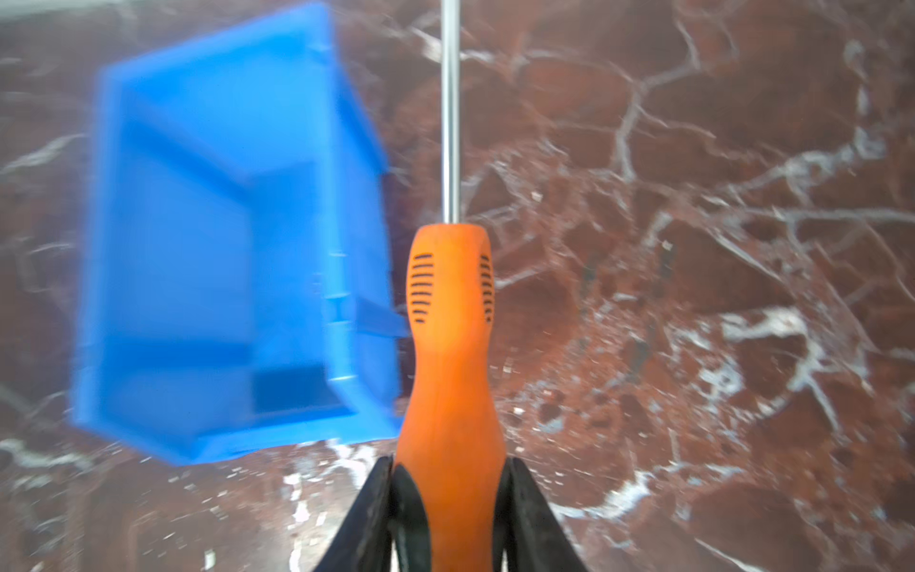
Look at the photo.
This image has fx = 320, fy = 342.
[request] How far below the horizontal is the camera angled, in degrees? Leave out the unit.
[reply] 78
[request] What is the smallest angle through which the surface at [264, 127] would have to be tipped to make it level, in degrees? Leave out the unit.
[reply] 88
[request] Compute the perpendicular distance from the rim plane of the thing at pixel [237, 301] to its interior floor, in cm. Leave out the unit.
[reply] 10.8
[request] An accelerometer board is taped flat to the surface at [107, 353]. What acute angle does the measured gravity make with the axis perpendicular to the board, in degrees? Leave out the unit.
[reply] 87
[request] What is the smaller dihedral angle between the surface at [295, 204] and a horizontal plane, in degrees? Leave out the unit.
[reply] 1
